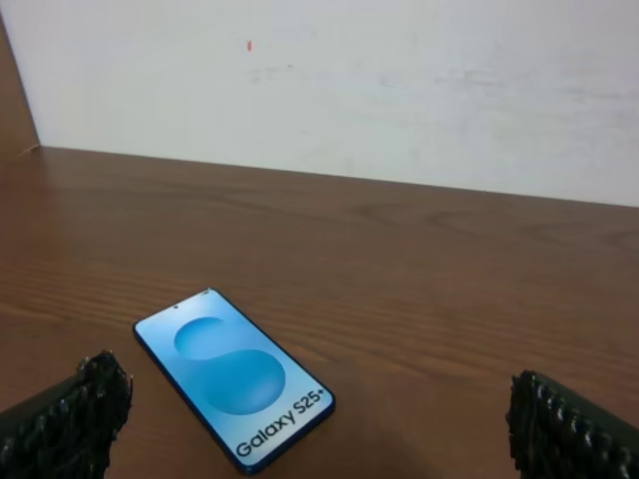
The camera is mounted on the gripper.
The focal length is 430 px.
Which of point (176, 113) and point (288, 238) is at the front, depth-wise? Answer in a sentence.
In this photo, of point (176, 113) and point (288, 238), the one closer to the camera is point (288, 238).

I'd like to know how much farther point (87, 88) is than point (164, 237) from where the camera is. Answer in inches. Answer in a sentence.
The depth gap between point (164, 237) and the farther point (87, 88) is 6.1 inches.

Give the 3D distance separating point (164, 237) and point (288, 238). Answer in inches. Answer in a sentence.
Measured in 3D, the distance from point (164, 237) to point (288, 238) is 5.1 inches.

How distant is point (176, 113) from point (139, 64)? Answer in inches. Answer in a sentence.
The actual distance between point (139, 64) and point (176, 113) is close to 3.0 inches.

How far is it from point (573, 276) over to point (87, 88)? Answer in inches. Answer in a sentence.
The real-world distance between point (573, 276) and point (87, 88) is approximately 25.7 inches.

